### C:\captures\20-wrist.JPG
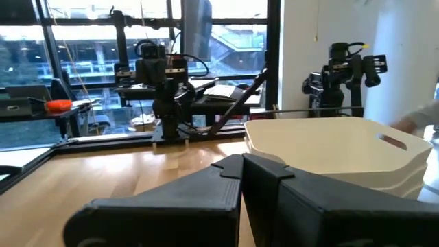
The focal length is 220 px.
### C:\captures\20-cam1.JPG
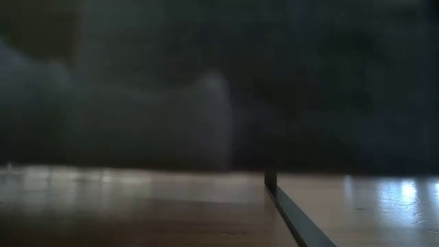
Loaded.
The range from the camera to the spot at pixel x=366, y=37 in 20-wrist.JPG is 2.37 meters.
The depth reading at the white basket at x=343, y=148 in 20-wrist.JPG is 0.37 meters.
